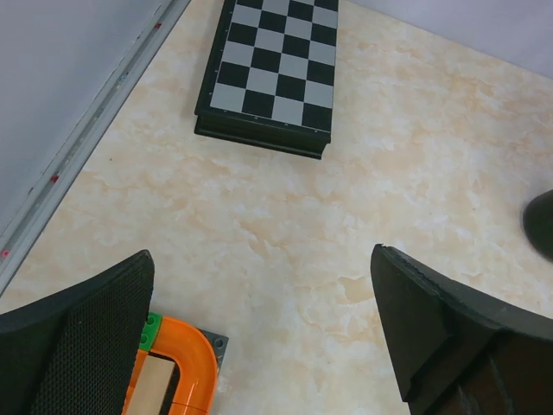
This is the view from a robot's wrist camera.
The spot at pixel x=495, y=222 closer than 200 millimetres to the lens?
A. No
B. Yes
A
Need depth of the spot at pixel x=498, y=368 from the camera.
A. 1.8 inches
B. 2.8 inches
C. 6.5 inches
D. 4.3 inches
B
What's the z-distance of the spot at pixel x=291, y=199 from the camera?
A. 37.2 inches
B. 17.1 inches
B
